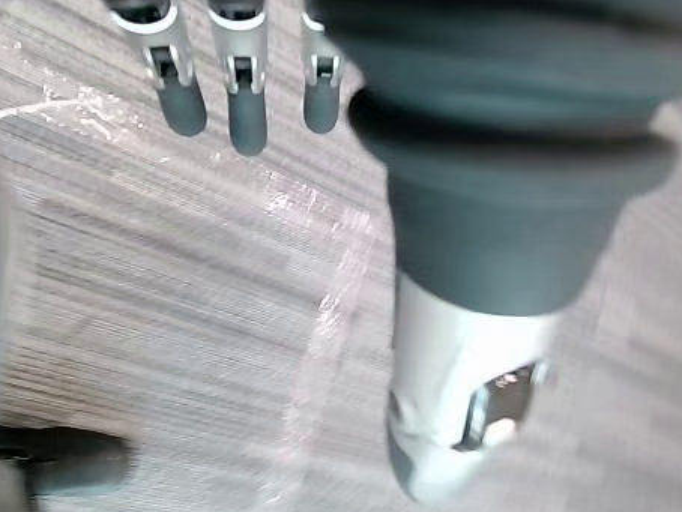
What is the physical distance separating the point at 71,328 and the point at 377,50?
56.0 cm

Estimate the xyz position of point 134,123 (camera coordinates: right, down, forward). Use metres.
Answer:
(-0.249, -0.160, 0.530)

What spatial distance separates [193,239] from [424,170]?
537mm

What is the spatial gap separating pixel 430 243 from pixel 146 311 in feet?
1.755

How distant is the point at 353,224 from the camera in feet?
2.200

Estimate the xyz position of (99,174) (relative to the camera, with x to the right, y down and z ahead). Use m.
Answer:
(-0.282, -0.095, 0.516)

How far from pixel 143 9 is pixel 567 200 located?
103 mm

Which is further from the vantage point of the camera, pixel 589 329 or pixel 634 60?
pixel 589 329

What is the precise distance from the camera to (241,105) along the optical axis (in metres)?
0.159

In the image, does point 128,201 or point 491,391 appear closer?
point 491,391

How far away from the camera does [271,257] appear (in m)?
0.614

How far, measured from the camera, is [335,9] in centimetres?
6.0

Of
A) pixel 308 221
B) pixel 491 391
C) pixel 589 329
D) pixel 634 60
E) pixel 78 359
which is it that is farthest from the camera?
pixel 589 329

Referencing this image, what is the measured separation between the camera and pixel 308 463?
65.1cm

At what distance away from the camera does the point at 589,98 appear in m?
0.060

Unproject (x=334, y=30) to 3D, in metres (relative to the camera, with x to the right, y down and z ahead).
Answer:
(-0.001, -0.031, 0.062)

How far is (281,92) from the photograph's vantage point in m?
0.613

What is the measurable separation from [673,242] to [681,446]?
0.448 metres

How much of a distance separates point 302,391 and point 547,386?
48.7 centimetres

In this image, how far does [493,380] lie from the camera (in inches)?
3.65

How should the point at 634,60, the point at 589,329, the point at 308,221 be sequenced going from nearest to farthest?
the point at 634,60 → the point at 308,221 → the point at 589,329

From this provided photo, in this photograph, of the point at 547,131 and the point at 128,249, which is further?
the point at 128,249

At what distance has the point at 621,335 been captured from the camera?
3.145ft
